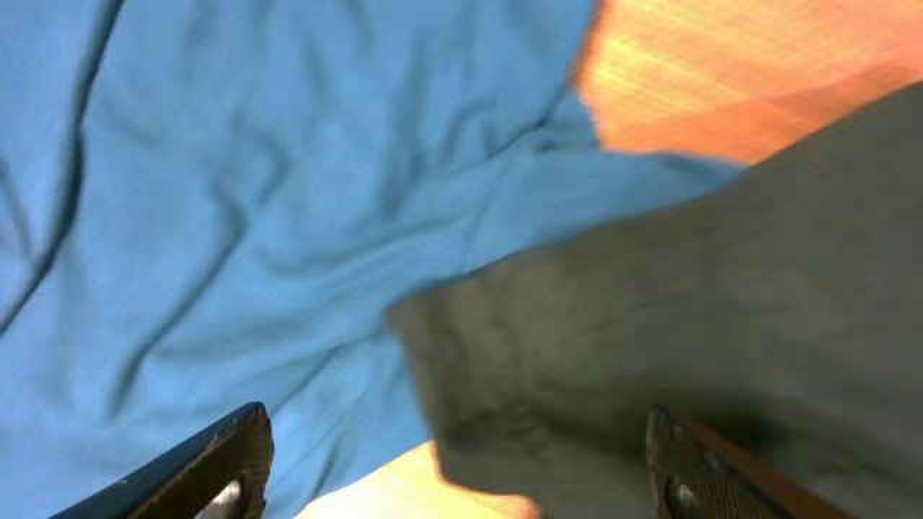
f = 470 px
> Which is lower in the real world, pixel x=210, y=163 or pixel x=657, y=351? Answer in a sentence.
It's pixel x=657, y=351.
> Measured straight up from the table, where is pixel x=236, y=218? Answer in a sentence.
Its height is 1.9 cm.
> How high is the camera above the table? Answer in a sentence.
It's 22.8 cm up.
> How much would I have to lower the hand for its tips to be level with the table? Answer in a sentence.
I'd estimate 13.6 cm.
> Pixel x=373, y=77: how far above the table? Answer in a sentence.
It's 2.3 cm up.
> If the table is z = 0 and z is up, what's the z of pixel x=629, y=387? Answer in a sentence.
Its height is 0.0 cm.
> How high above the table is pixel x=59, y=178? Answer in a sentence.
It's 3.2 cm up.
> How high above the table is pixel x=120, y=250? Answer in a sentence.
It's 2.4 cm up.
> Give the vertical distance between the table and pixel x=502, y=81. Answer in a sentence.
Its height is 2.1 cm.
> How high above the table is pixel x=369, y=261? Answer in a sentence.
It's 3.3 cm up.
